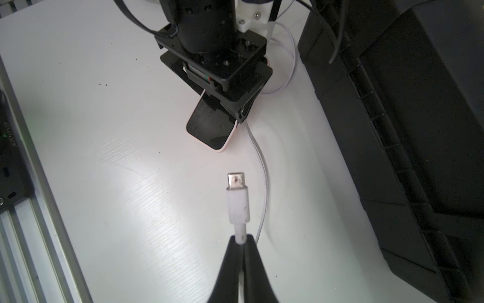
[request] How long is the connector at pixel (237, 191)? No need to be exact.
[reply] 3 centimetres
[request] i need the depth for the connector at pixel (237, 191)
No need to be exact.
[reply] 8 centimetres
